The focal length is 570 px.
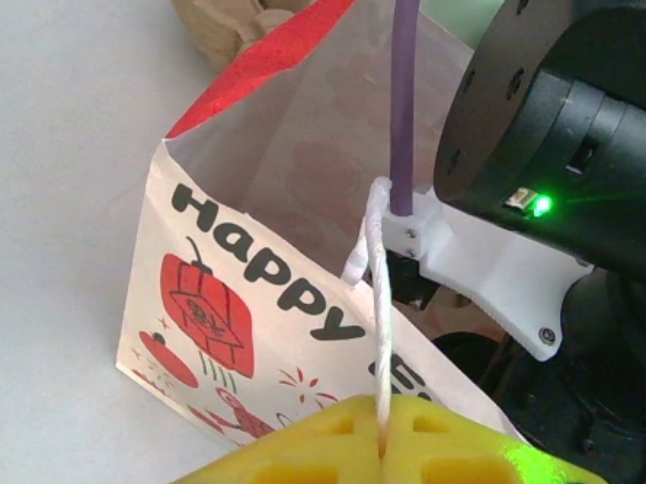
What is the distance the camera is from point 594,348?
0.166 meters

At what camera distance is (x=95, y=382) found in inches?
14.44

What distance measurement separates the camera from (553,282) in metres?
0.189

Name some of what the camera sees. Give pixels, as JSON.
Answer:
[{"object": "white string handle", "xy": [377, 303]}]

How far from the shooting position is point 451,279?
18.3cm

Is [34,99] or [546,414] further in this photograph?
[34,99]

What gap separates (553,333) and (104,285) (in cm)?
30.3

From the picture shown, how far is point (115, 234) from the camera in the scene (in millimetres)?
407

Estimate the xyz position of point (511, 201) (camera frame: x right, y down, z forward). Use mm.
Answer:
(37, -8, 110)

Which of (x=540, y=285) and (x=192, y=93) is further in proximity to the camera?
(x=192, y=93)

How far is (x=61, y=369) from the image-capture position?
1.196 feet

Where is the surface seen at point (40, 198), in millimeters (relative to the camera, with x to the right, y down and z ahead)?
(-190, -30, 402)

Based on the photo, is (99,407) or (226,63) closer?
(99,407)

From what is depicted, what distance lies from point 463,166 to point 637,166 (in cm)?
3.6

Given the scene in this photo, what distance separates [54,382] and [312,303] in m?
0.264

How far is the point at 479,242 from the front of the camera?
0.622 ft

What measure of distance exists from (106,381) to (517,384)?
275 millimetres

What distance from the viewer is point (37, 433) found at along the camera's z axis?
34.7 centimetres
